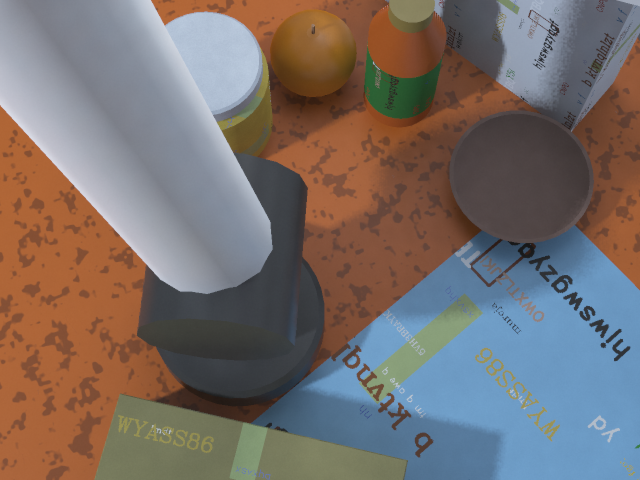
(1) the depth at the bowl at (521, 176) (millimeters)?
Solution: 816 mm
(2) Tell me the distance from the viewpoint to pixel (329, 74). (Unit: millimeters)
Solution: 799 mm
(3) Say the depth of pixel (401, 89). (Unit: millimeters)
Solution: 777 mm
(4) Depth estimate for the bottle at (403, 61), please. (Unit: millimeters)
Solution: 745 mm
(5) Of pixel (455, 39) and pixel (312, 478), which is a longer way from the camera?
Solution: Pixel (455, 39)
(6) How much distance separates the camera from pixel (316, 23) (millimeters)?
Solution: 797 mm
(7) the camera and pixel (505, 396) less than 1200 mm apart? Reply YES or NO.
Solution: YES
